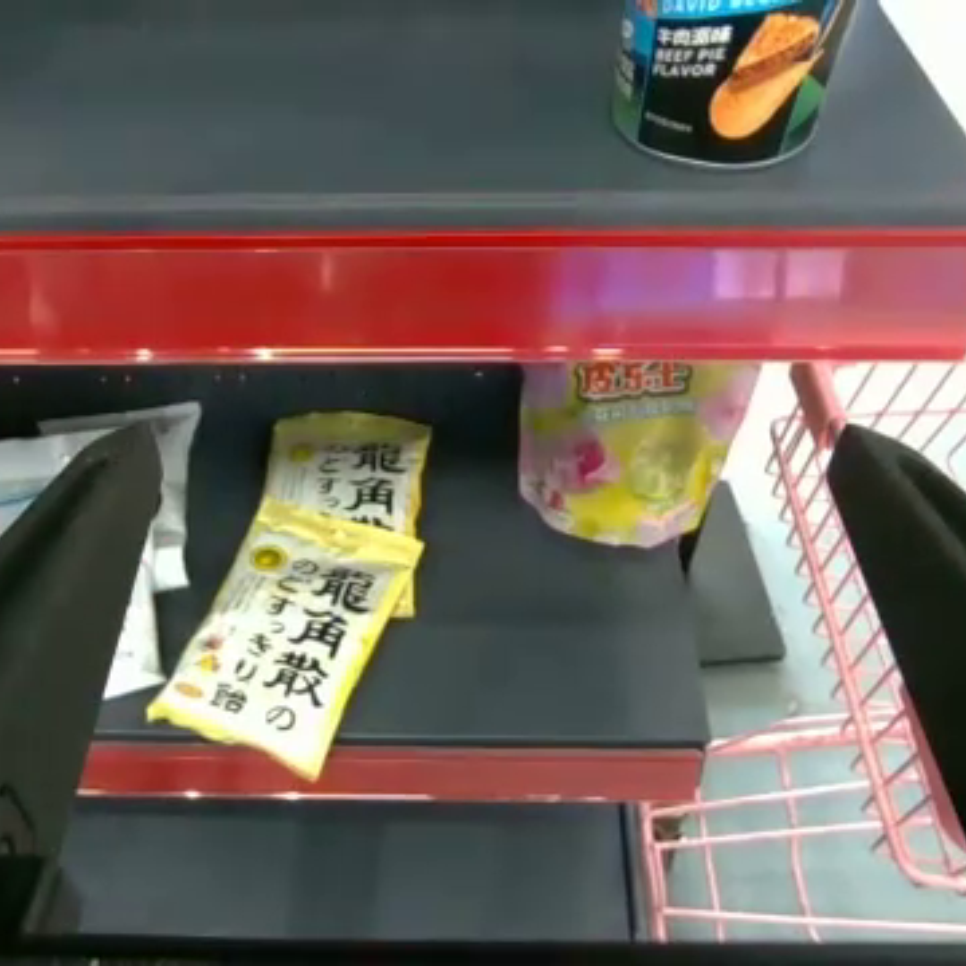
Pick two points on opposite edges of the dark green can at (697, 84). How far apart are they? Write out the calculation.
Real span ≈ 6.0 cm
Edges: (615, 84), (827, 84)
Span in pixels = 827 - 615 = 212 px
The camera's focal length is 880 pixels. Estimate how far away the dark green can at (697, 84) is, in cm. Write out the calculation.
Depth = focal length * real span / span in pixels = 880 * 6.0 / 212 = 24.9 cm
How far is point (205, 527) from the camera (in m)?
0.701
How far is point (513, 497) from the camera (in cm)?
70.9
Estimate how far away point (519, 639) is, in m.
0.644
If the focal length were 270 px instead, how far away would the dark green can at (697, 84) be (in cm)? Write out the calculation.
Depth = focal length * real span / span in pixels = 270 * 6.0 / 212 = 7.6 cm
